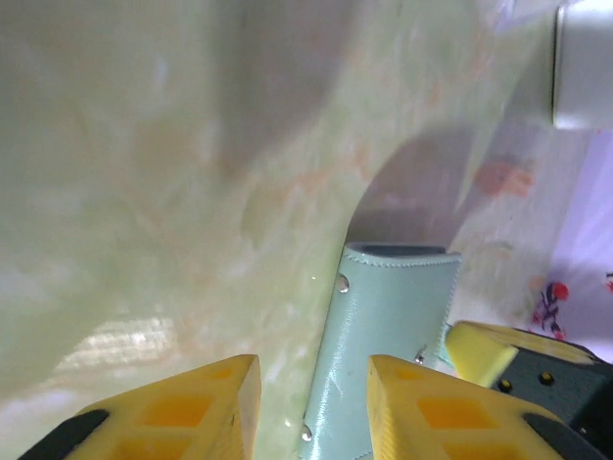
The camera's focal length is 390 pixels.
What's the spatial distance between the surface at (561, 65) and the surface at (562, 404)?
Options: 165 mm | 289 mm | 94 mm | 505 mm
289 mm
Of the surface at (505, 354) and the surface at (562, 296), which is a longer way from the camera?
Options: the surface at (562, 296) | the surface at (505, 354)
the surface at (562, 296)
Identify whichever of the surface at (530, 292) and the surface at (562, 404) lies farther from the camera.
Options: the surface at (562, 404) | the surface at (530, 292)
the surface at (530, 292)
